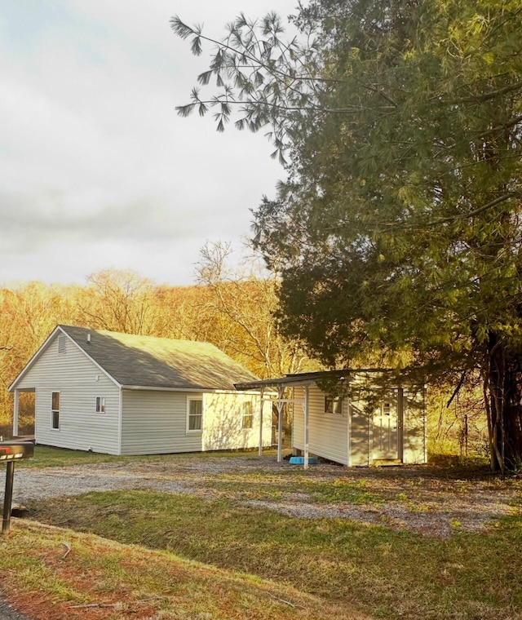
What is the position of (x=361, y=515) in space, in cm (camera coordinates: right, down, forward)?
(162, 332, 916)

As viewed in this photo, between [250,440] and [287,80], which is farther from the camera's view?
[250,440]

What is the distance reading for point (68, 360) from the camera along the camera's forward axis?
72.3 ft

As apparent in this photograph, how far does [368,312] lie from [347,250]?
73.6 inches

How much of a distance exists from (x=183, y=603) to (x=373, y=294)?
23.0ft

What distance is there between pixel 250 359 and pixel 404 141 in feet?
92.7

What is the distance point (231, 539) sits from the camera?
7.92m

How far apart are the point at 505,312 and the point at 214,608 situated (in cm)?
722

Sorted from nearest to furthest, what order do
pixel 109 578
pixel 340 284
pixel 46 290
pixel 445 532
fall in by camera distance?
pixel 109 578
pixel 445 532
pixel 340 284
pixel 46 290

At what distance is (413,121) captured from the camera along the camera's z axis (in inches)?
235

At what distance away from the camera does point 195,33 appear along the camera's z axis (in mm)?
6359

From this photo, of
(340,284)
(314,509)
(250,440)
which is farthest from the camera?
(250,440)

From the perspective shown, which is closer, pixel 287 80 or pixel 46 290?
pixel 287 80

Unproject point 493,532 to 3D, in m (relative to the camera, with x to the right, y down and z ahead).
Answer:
(3.34, 3.20, 8.19)

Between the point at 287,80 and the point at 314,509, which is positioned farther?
the point at 314,509

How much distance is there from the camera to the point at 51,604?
4492 millimetres

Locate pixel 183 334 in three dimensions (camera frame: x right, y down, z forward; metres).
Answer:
(-4.91, 1.57, 35.81)

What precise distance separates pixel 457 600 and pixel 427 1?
21.5ft

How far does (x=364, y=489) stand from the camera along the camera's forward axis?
38.6 feet

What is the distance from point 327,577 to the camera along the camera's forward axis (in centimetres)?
657

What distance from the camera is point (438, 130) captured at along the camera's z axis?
586 centimetres

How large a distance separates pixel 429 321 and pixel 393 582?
374 cm

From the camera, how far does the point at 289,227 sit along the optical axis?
12.1 meters
